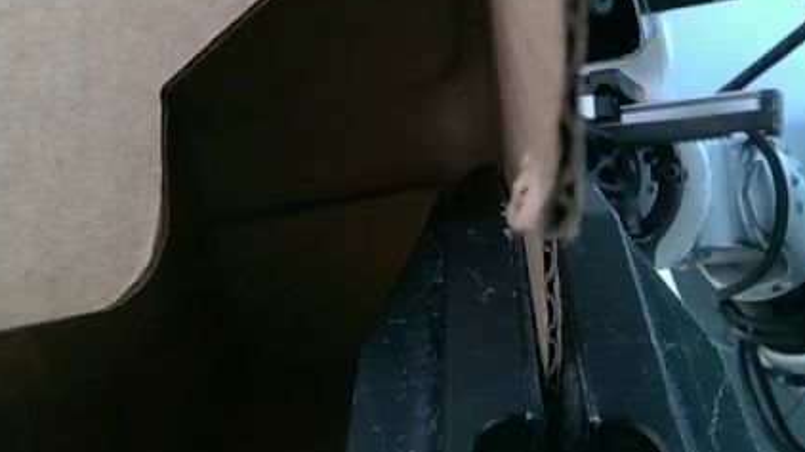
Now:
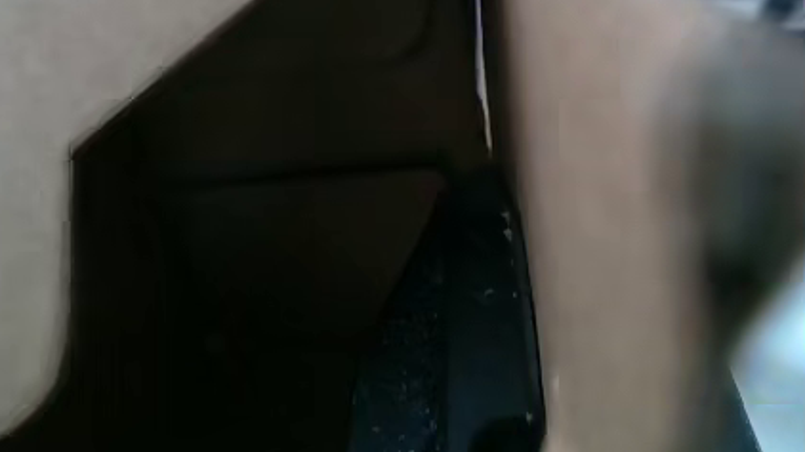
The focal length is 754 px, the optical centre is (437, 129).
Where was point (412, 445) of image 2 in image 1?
on the gripper
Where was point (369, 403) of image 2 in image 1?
on the gripper
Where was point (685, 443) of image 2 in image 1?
on the gripper
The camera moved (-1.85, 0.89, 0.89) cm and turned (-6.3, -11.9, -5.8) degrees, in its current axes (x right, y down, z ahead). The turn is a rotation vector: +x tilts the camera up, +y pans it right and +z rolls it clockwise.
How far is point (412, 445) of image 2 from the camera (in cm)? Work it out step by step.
Match in image 1: it moves with the camera, so can't triangulate
Depth ≈ 5.8 cm
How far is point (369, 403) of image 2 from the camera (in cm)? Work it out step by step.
Match in image 1: it moves with the camera, so can't triangulate
Depth ≈ 6.1 cm
